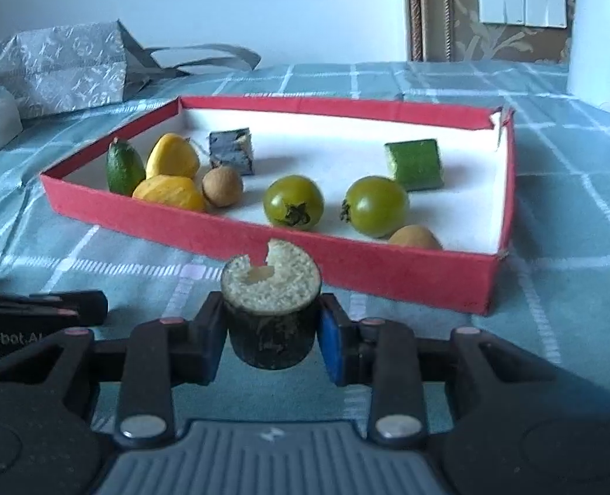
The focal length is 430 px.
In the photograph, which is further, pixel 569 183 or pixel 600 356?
pixel 569 183

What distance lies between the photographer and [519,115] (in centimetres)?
39.8

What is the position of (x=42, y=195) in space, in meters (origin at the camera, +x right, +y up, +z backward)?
(-0.230, 0.040, -0.331)

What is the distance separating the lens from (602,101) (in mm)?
411

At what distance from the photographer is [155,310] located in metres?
0.213

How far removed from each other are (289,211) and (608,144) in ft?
1.057

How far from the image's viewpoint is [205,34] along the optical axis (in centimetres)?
73.1

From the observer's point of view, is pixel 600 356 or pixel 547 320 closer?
pixel 600 356

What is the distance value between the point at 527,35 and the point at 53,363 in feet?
2.661

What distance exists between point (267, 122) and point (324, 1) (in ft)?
1.414

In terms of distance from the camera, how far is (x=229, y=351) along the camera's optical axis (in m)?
0.182

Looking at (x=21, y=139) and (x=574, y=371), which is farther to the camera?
(x=21, y=139)

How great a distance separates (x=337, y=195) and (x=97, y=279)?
6.40 inches

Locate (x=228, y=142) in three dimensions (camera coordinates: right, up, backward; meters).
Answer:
(-0.054, 0.075, -0.300)

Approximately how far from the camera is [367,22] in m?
0.688

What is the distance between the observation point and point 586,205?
258mm

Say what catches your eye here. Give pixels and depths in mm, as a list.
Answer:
- red box (345,265): 201 mm

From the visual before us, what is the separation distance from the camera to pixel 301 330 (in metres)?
0.122
